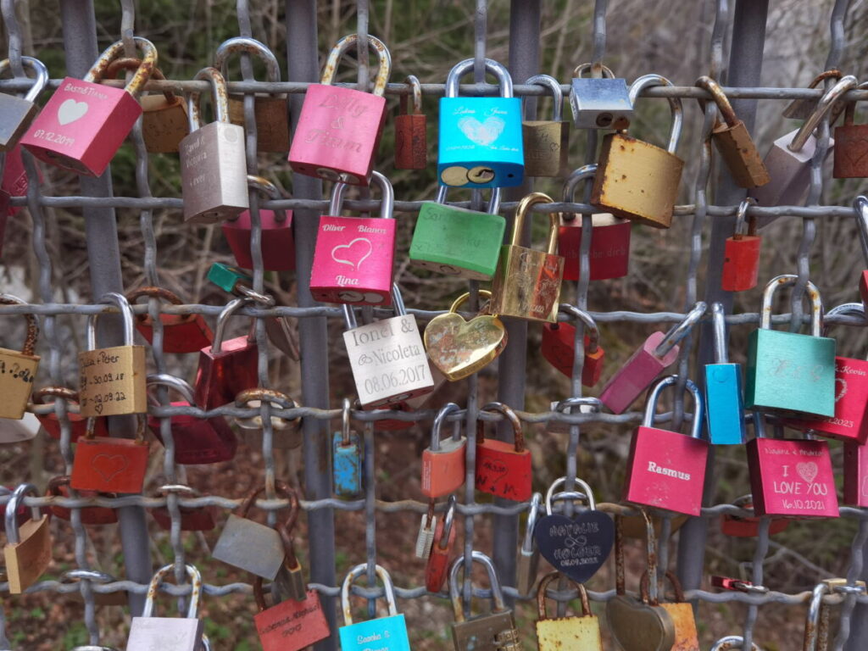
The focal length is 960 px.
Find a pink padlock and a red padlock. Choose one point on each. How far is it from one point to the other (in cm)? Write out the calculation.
Pink padlock: pixel (341, 122), depth ≈ 41.9 cm
Red padlock: pixel (666, 459), depth ≈ 45.2 cm
Gap across the image ≈ 21.3 cm
Depth gap = 45.2 - 41.9 = 3.3 cm
Straight-line distance = √(gap across the image² + depth gap²) = √(21.3² + 3.3²) = 21.6 cm
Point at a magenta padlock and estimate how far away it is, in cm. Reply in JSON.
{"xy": [91, 116], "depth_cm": 42.0}
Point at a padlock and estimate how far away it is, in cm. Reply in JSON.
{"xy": [214, 159], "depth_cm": 42.5}
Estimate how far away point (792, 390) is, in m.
0.437
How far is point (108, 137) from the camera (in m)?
0.424
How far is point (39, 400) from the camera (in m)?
0.482
